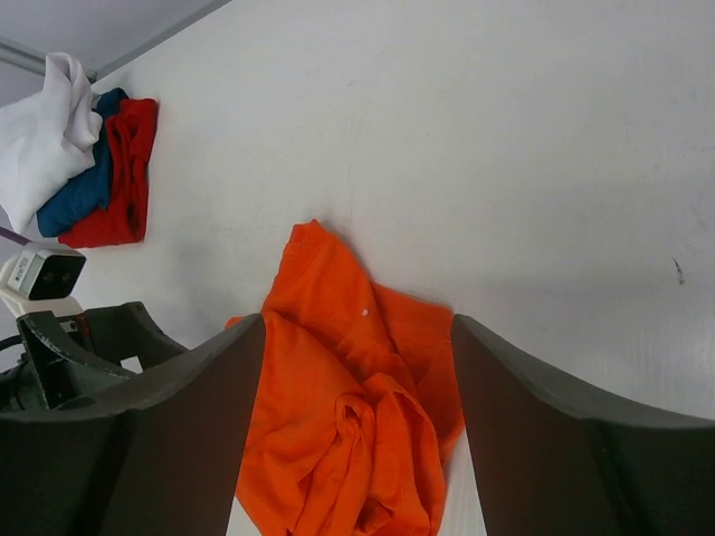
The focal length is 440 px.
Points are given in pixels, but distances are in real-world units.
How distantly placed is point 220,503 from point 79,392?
0.240 metres

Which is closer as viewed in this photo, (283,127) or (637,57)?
(637,57)

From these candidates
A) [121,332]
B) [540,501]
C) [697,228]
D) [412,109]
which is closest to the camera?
[540,501]

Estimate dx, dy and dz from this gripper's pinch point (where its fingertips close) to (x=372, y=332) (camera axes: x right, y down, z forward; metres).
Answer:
(0.011, 0.022, 0.149)

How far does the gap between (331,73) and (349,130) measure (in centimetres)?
6.0

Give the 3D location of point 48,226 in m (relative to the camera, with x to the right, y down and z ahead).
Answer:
(-0.427, -0.066, 0.594)

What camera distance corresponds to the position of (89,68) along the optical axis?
28.63 inches

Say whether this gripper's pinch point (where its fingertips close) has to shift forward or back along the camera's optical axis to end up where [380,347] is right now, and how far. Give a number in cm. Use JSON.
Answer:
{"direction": "forward", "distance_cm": 14.2}

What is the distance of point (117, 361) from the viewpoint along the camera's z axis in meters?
0.374

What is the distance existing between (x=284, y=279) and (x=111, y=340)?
159 mm

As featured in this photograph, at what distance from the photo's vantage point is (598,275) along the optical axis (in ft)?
0.785

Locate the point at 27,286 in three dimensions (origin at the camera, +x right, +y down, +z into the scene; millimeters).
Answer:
(-257, 10, 335)

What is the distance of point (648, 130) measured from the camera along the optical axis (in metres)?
0.230

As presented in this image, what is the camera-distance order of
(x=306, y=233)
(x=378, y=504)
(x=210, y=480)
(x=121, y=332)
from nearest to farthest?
(x=210, y=480), (x=378, y=504), (x=306, y=233), (x=121, y=332)

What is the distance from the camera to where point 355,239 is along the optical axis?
0.344m

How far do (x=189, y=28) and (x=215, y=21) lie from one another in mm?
55

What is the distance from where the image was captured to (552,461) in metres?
0.072

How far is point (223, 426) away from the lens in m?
0.107

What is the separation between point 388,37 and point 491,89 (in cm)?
10.6

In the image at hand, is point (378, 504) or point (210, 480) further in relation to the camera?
point (378, 504)

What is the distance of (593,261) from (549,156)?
0.068m

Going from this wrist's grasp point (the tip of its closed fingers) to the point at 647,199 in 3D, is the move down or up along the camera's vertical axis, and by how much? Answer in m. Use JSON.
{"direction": "up", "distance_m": 0.057}

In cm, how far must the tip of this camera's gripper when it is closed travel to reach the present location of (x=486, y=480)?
6.3

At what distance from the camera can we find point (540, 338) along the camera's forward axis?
256mm

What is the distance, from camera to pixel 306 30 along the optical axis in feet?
1.303

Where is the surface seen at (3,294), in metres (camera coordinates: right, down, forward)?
(-0.274, 0.016, 0.333)

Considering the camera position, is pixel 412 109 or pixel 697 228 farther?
pixel 412 109
